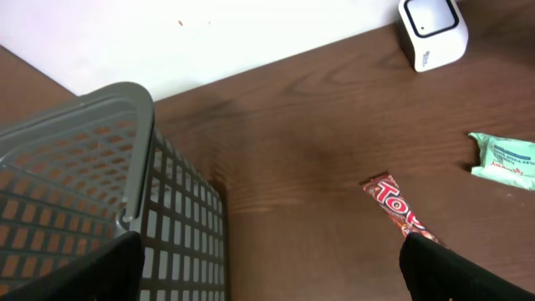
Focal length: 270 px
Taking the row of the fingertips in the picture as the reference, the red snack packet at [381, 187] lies above it.
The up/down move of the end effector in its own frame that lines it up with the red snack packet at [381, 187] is 16.6 cm down.
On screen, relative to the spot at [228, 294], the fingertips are higher.
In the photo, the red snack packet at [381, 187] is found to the right of the gripper.
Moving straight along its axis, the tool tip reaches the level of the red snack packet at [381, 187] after 28.6 cm.
